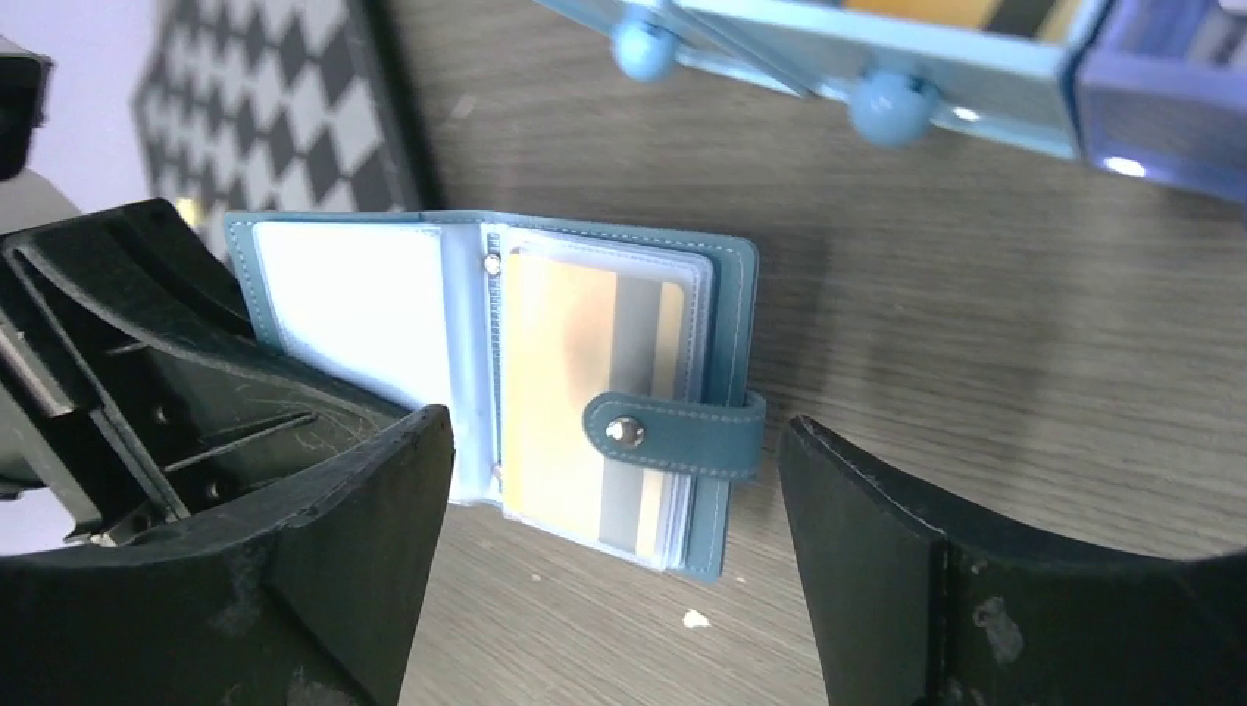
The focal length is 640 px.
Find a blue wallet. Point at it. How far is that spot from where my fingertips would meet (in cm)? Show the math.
Where the fingertips would meet: pixel (613, 427), depth ≈ 14.9 cm
Blue wallet: pixel (565, 327), depth ≈ 16.1 cm
Ahead = object depth − fingertip depth = 16.1 − 14.9 = 1.2 cm
Right of the fingertips ≈ -1.2 cm
Down from the fingertips ≈ -2.4 cm
Total distance = √(ahead² + right² + down²) = √(1.2² + (-1.2)² + (-2.4)²) = 2.9 cm
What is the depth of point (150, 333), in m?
0.182
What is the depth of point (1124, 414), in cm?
15.1
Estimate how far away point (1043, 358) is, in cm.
16.0
